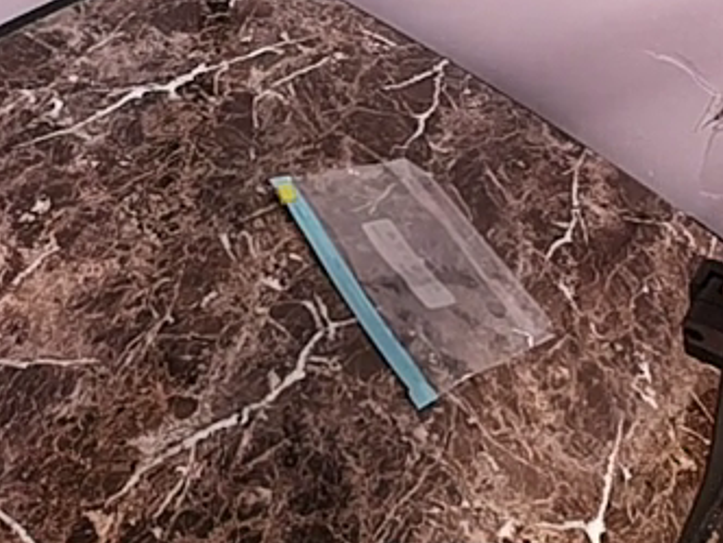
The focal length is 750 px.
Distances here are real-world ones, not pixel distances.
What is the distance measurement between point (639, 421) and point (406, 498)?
0.208 meters

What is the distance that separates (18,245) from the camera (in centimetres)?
43.9

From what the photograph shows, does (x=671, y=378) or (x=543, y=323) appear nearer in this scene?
(x=543, y=323)

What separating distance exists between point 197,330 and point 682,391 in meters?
0.380

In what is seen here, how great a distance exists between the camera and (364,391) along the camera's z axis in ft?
1.514

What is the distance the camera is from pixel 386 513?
410 mm

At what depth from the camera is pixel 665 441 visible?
51.9 centimetres

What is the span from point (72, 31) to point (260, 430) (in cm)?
39.7

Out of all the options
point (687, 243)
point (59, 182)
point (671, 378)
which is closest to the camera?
point (59, 182)

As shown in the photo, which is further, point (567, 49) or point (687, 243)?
point (567, 49)

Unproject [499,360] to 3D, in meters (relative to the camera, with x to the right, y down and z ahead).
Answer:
(0.094, 0.061, 0.502)

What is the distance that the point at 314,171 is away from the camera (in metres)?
0.578

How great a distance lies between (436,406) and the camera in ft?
1.546

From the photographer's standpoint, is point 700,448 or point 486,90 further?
point 486,90

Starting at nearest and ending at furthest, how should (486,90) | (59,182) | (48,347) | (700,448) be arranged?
(48,347) → (59,182) → (700,448) → (486,90)

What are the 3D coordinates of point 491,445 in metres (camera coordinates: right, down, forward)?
(0.083, 0.111, 0.466)

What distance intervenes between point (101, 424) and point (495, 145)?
0.454 meters

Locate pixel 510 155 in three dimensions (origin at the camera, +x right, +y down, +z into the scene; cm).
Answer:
(14.1, -10.8, 68.9)

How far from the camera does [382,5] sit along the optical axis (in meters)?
0.847

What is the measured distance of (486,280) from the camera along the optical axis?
1.771ft

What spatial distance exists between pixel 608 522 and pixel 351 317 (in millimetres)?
219

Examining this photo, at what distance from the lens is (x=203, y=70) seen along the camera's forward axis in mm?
616

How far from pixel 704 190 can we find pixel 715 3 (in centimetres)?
21.5
